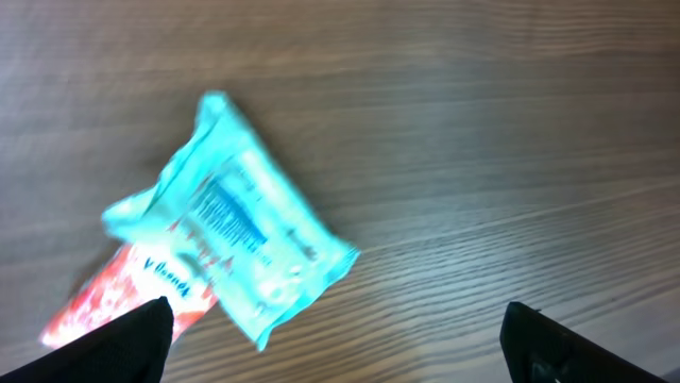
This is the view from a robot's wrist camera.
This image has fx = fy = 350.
If this photo were cropped to just its right half, would most of the candy bag located at (223, 211) survive the crop?
Answer: no
To centre the candy bag located at (223, 211) in the photo, should the candy bag located at (223, 211) be slid left or right, as seen from the camera?
Answer: right
Which side of the photo is the snack packet located at (145, 275) on, left or right?
Answer: left
